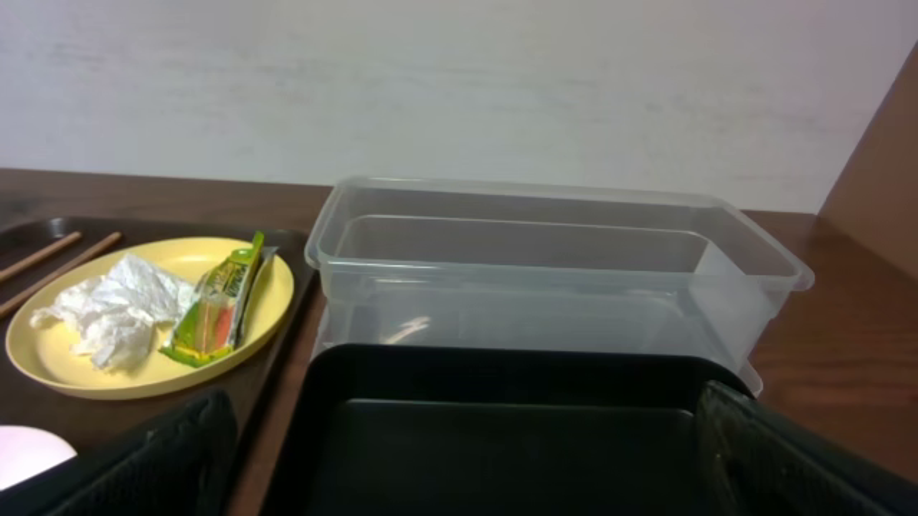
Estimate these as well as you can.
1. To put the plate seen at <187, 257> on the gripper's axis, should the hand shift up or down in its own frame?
Move the gripper down.
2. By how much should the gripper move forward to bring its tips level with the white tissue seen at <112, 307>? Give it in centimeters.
Around 20.7 cm to go.
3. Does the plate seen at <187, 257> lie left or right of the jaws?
Left!
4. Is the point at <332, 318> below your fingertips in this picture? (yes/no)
No.
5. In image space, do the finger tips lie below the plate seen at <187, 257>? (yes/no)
Yes.
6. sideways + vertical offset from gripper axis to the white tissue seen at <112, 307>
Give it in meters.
It's 0.242 m left and 0.096 m down.
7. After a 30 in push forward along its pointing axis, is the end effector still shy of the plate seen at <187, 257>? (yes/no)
No.
